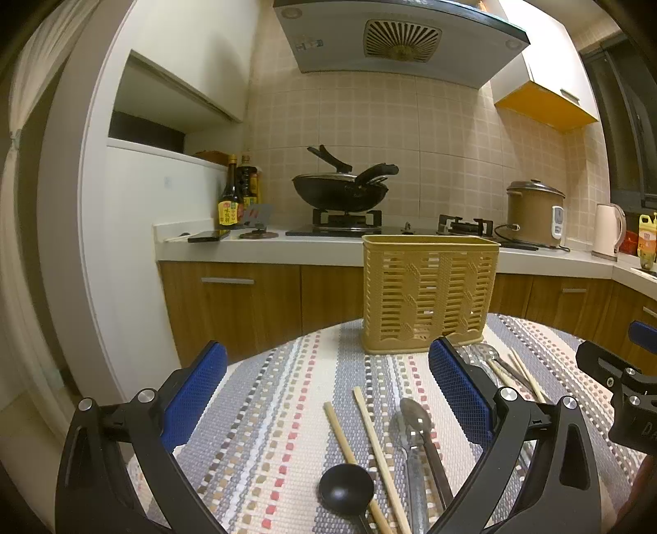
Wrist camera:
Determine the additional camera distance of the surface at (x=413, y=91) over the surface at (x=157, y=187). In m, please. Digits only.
0.368
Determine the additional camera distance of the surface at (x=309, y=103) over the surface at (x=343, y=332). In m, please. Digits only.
0.584
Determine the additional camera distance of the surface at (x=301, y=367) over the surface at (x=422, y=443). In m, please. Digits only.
0.123
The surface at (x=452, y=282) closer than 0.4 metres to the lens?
Yes.
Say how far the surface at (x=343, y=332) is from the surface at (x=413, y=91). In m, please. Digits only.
1.129
